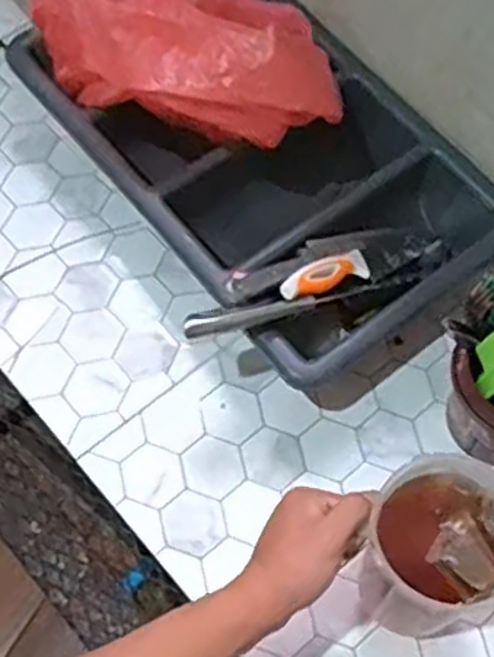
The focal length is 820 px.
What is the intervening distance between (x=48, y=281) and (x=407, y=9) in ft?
1.482

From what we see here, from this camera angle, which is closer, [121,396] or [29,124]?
[121,396]

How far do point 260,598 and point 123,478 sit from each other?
0.929ft

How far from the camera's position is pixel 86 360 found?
836 mm

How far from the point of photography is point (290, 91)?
30.73 inches

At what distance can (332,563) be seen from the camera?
1.801ft

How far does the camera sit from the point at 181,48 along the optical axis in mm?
748

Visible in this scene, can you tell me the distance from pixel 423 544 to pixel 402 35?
0.520 m

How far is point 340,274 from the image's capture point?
2.549ft

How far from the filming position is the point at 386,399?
819 millimetres

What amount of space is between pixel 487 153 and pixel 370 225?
132 mm

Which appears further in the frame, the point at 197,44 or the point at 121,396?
the point at 121,396

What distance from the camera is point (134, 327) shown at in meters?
0.851

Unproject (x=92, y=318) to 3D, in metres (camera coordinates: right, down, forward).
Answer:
(-0.159, -0.009, 0.857)

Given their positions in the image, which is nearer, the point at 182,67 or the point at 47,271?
the point at 182,67

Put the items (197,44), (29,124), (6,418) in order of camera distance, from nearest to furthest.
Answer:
(197,44) → (6,418) → (29,124)

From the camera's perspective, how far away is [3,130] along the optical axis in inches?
38.70

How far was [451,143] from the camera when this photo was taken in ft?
2.749

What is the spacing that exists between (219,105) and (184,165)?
8.4 cm

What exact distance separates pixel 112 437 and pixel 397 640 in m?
0.332

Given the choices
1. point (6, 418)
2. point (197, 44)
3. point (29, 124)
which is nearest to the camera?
point (197, 44)

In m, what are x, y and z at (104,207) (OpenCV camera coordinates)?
(-0.156, -0.130, 0.922)

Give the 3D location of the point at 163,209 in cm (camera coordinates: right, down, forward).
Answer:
(-8.2, -11.7, 83.4)
